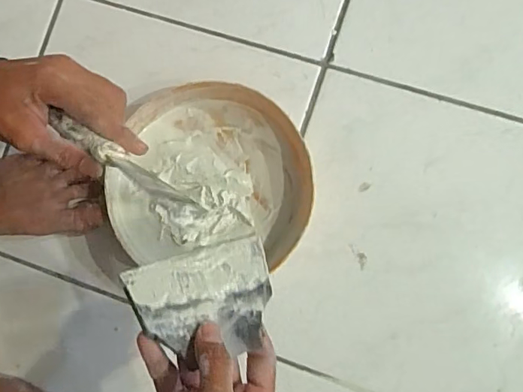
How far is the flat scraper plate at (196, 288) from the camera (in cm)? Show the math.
Endpoints: (124, 291), (272, 291)
Physical span ~ 10.4 cm
Span in pixels = 272 - 124 = 148 px
Focal length ~ 490 px
Depth = focal length * physical span / span in pixels = 490 * 10.4 / 148 = 34.4 cm
